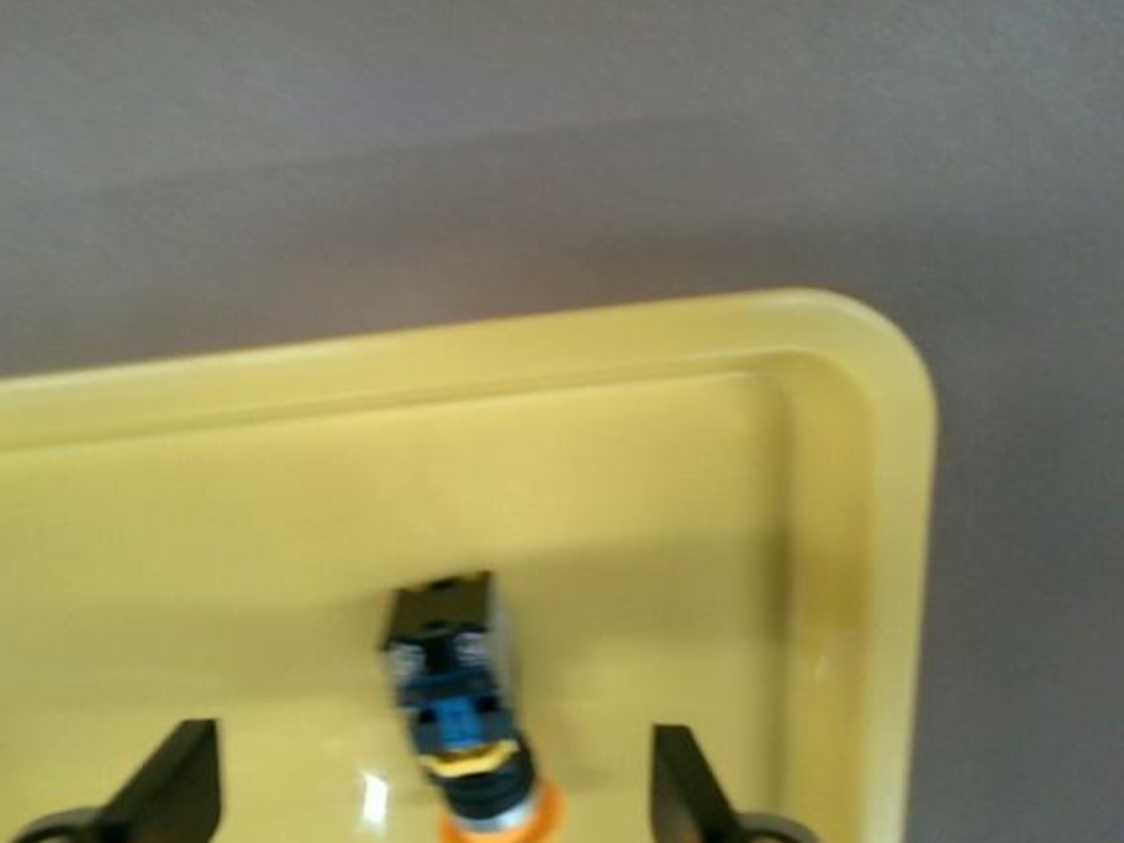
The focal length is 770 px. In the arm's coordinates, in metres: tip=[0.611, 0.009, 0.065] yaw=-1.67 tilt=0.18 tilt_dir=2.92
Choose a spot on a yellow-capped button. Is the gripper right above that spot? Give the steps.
Yellow-capped button: at (462, 723)
Spot straight below the gripper: (454, 671)
Error right in the picture ≈ 0.001 m
Error up in the picture ≈ -0.015 m
Picture right, in the arm's axes = (cos(yaw), sin(yaw)) = (cos(-1.67), sin(-1.67)) = (-0.099, -0.995)
Picture up, in the arm's axes = (-sin(yaw), cos(yaw)) = (0.995, -0.099)
Move = error right × picture right + error up × picture up = 0.001 × (-0.099, -0.995) + (-0.015) × (0.995, -0.099) = (-0.015, 0.000) m
New position = tip + move = (0.611, 0.009) + (-0.015, 0.000) = (0.596, 0.009) m
Length of the move = √((-0.015)² + 0.000²) = 0.015 m
Lined up (within 0.02 m)? 0.015 < 0.02, so yes
